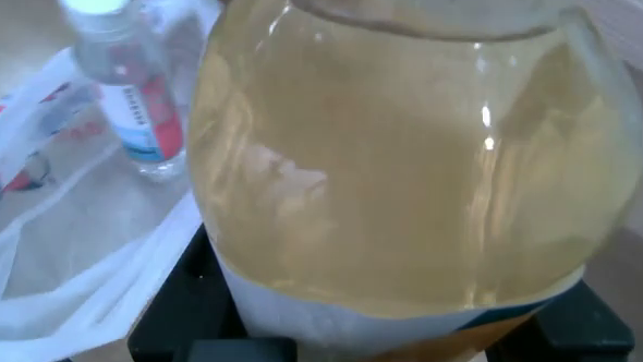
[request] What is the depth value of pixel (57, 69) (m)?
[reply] Looks like 0.290 m.
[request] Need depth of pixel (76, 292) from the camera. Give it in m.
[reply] About 0.302 m.
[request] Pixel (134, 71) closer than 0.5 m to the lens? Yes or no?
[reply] Yes
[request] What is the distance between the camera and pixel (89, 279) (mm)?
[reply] Approximately 306 mm.
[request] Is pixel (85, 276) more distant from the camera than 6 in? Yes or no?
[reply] Yes
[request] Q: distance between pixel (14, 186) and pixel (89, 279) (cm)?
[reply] I'd say 12.8 cm.
